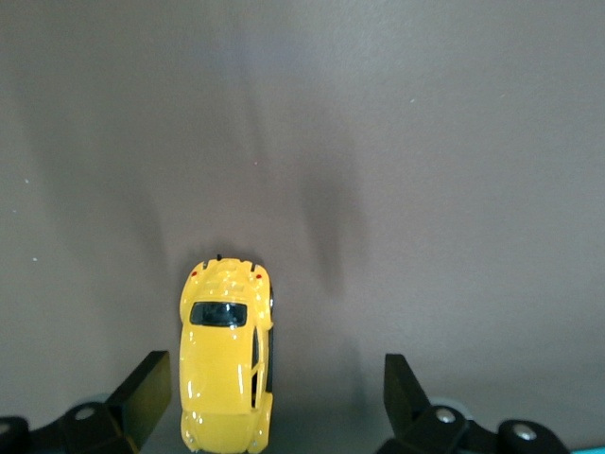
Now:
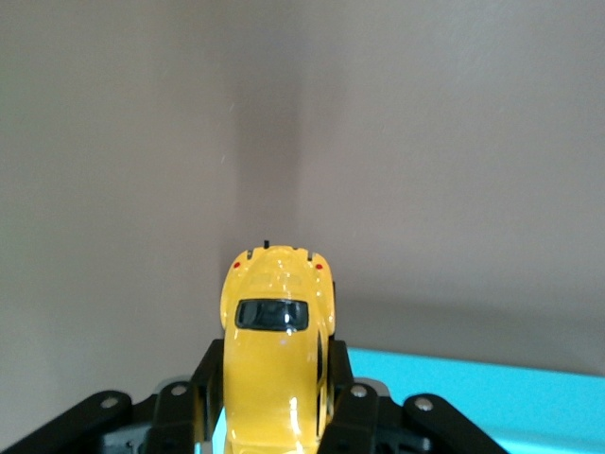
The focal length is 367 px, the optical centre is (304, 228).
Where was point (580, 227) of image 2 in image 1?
[566, 243]
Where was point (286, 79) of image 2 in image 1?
[94, 128]
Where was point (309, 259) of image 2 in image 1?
moved
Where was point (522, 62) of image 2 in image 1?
[421, 34]
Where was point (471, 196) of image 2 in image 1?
[405, 235]
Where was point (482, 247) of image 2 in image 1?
[441, 303]
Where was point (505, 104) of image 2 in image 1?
[415, 96]
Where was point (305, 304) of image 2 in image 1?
moved
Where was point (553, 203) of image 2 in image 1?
[520, 219]
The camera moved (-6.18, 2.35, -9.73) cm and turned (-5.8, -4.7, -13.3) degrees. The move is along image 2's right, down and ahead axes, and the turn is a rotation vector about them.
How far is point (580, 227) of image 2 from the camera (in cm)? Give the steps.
Match in image 1: (566, 243)
Lens distortion: small
With the camera's turn undone = (566, 243) rotated by (5.8, 4.7, 13.3) degrees = (605, 273)
Disparity in y = 273 - 227 = 46 px
Pixels from centre = 273 - 228 = 45 px
Depth = (focal length · move down - pixels from centre · move ahead) / disparity = (367 · 2.35 - 45 · (-9.73)) / 46 = (862.45 - (-437.85)) / 46 = 1300.3 / 46 = 28.3 cm
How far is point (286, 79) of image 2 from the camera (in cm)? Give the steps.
Match in image 1: (94, 128)
Lens distortion: small
With the camera's turn undone = (94, 128) rotated by (5.8, 4.7, 13.3) degrees = (157, 49)
Disparity in x = 157 - 286 = -129 px
Pixels from centre = 157 - 304 = -147 px
Depth = (focal length · move right - pixels from centre · move ahead) / disparity = (367 · (-6.18) - (-147) · (-9.73)) / (-129) = (-2268.06 - 1430.31) / (-129) = -3698.37 / (-129) = 28.7 cm
